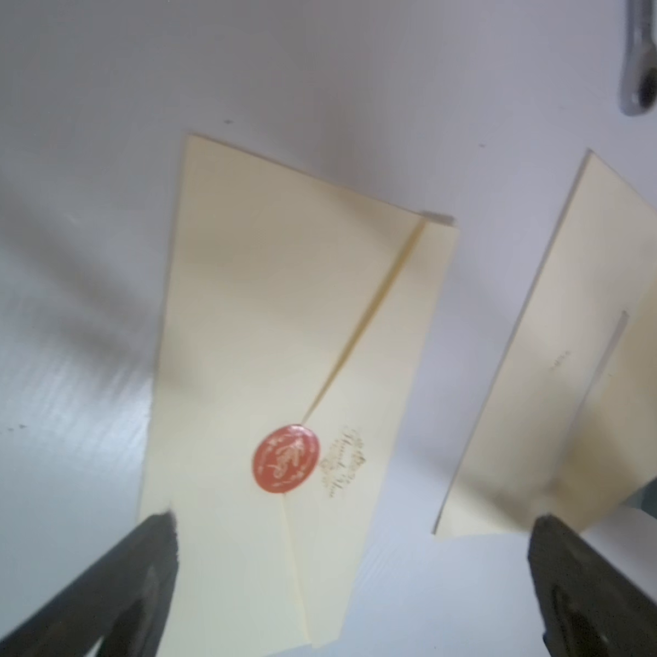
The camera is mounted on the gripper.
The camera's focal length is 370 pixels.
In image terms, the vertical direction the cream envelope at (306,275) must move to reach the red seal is down.
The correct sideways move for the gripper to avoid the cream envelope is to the right.
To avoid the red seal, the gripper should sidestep right.
